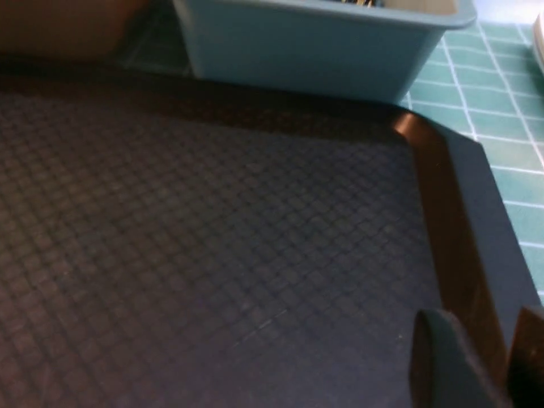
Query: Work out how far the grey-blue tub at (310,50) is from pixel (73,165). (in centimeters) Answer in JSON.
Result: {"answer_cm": 17.8}
